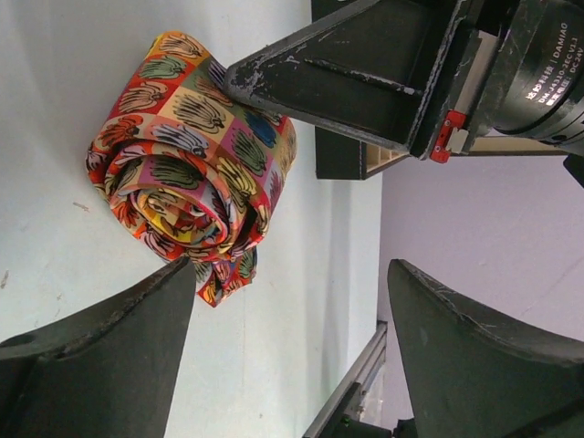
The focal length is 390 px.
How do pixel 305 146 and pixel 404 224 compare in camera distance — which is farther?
pixel 404 224

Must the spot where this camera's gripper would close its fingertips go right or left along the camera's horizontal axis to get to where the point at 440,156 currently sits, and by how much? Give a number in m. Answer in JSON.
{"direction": "right", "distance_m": 0.060}

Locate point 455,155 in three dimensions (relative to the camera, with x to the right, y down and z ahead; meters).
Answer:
(0.263, -0.102, 0.625)

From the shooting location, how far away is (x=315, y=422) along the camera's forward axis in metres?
0.424

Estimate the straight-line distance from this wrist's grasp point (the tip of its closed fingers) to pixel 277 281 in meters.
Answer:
0.176

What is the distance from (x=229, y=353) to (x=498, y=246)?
0.553 m

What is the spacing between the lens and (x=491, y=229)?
0.653 meters

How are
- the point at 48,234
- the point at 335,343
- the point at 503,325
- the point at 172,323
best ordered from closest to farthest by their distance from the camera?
1. the point at 503,325
2. the point at 172,323
3. the point at 48,234
4. the point at 335,343

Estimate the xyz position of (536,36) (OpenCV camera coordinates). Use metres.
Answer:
(0.093, -0.070, 0.147)

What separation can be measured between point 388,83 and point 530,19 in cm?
5.3

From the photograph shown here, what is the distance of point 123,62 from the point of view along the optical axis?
17.0 cm

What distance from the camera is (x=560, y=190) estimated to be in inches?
23.81

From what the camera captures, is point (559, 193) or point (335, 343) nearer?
point (335, 343)

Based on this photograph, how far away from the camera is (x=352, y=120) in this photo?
6.54 inches

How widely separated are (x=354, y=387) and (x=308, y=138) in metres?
0.361

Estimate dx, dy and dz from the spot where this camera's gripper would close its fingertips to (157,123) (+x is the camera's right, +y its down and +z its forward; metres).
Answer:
(-0.045, -0.050, -0.016)

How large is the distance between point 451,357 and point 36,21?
6.48 inches

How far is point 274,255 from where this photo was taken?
0.312 metres

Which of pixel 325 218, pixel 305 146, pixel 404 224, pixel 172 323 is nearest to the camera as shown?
pixel 172 323

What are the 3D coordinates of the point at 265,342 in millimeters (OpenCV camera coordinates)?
(-21, 97, 307)

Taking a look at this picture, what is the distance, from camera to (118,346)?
2.97 inches

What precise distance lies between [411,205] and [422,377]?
64.1 centimetres

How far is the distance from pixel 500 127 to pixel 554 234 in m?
0.548

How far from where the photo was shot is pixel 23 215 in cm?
13.5

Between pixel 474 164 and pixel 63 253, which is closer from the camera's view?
pixel 63 253

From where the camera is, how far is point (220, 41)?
0.231 meters

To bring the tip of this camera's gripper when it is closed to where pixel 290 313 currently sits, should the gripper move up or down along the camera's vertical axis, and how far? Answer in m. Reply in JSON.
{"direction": "down", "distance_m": 0.066}
